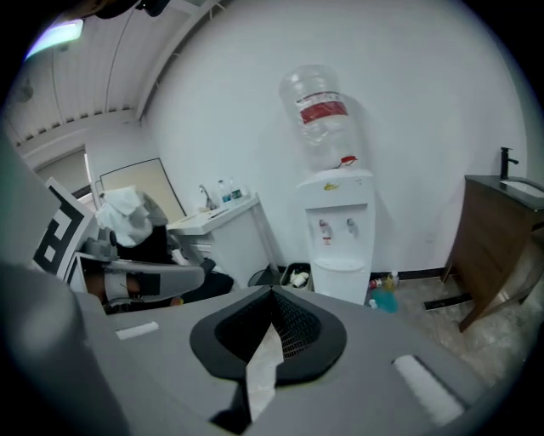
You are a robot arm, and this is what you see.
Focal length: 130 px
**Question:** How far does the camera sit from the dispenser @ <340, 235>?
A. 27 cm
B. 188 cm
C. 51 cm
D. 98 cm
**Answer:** C

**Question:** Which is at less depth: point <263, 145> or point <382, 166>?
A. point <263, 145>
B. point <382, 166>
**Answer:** B

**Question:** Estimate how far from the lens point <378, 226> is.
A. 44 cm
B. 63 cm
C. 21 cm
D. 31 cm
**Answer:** B

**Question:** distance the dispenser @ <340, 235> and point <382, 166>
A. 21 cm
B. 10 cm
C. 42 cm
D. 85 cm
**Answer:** C

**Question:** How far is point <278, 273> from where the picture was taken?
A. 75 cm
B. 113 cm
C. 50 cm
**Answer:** B

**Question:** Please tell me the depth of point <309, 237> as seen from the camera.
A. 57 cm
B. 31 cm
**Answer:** A

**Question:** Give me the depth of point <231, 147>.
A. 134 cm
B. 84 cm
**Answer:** B

